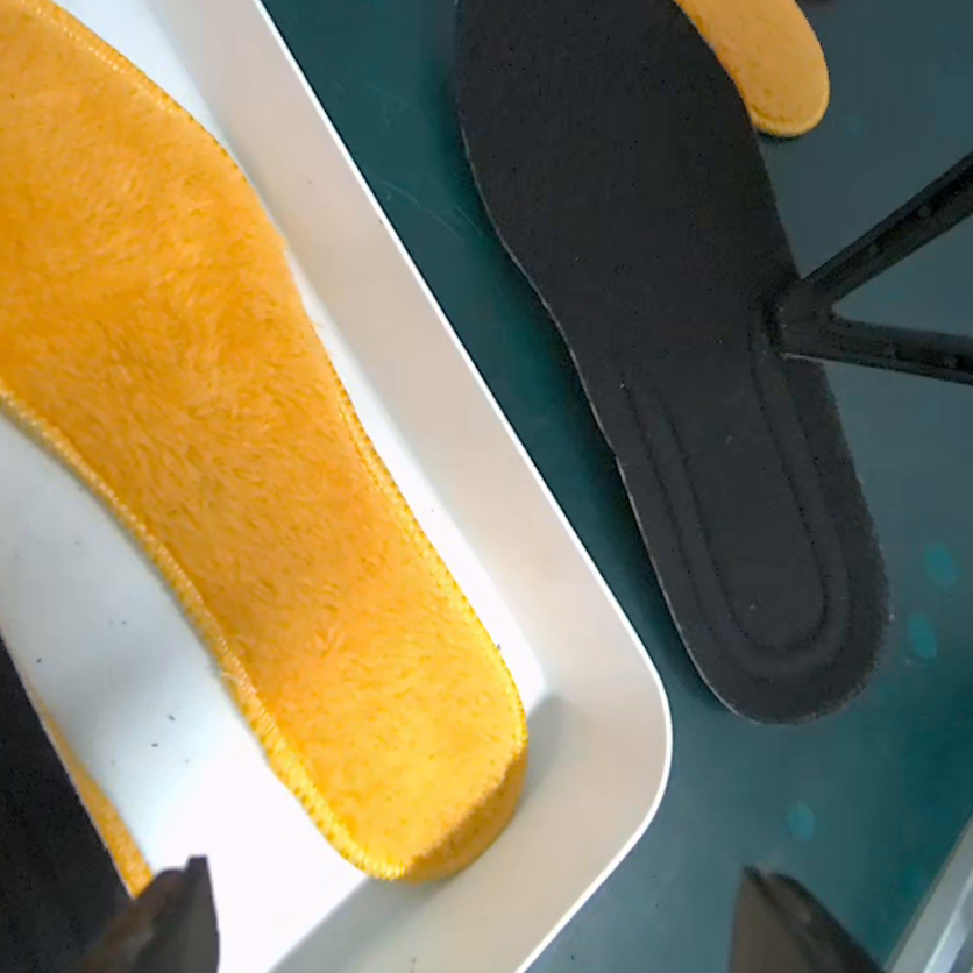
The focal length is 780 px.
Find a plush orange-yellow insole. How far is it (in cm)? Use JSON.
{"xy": [76, 233], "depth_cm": 17.7}
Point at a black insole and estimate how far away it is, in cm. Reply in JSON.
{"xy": [603, 116], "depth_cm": 25.5}
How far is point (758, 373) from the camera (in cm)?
25.9
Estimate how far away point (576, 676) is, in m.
0.203
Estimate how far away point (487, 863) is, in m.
0.192
